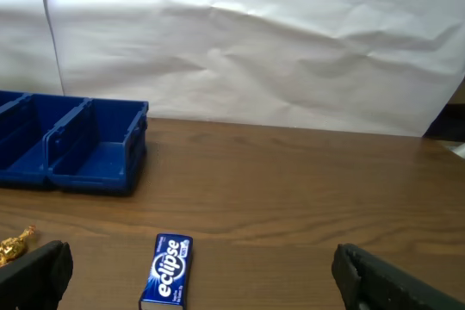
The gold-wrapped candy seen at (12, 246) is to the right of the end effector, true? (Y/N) N
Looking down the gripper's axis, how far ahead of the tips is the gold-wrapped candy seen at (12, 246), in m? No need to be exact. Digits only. 0.12
